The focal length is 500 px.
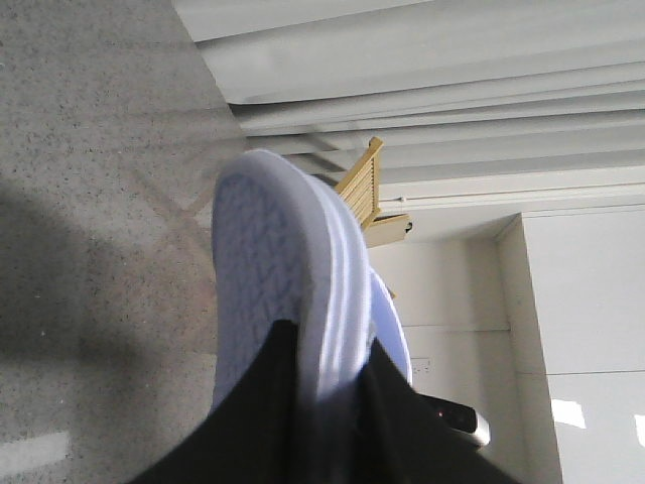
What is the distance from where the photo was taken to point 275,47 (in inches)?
30.10

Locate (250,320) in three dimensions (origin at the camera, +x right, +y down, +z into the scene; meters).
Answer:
(-0.021, 0.028, 0.143)

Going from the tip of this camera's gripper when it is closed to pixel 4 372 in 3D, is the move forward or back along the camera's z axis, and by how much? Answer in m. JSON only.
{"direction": "forward", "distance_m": 0.200}

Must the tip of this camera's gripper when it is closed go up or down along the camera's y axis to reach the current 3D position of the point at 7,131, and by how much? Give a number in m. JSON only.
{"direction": "up", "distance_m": 0.093}

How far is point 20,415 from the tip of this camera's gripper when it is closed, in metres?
0.306

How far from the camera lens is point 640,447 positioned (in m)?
1.306

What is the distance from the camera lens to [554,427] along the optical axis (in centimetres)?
134.9

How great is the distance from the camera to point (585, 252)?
4.724 ft

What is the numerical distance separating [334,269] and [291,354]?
1.8 centimetres

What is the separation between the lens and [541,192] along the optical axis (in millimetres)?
1356

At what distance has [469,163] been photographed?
1204 millimetres

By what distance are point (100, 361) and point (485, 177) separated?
3.458 ft

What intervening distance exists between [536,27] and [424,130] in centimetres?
35.1

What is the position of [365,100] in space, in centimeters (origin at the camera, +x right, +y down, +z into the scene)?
(7.9, -22.8, 93.2)

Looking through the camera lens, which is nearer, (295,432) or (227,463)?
(227,463)

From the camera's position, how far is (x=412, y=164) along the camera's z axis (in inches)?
47.16

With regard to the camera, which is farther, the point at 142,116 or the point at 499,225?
the point at 499,225

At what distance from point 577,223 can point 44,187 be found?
4.749 feet

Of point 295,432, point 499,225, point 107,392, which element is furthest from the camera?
point 499,225

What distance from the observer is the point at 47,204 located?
14.54 inches

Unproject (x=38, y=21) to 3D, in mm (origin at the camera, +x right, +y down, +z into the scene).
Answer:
(-210, -148, 370)

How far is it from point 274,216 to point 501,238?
5.575 ft

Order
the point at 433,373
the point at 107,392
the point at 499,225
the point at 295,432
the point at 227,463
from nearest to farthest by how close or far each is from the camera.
the point at 227,463, the point at 295,432, the point at 107,392, the point at 499,225, the point at 433,373

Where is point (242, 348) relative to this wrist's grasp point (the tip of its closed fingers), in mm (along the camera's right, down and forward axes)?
(-24, 5, 33)

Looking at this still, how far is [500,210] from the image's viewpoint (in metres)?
1.488

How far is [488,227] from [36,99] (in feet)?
4.942

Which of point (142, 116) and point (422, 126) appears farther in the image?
point (422, 126)
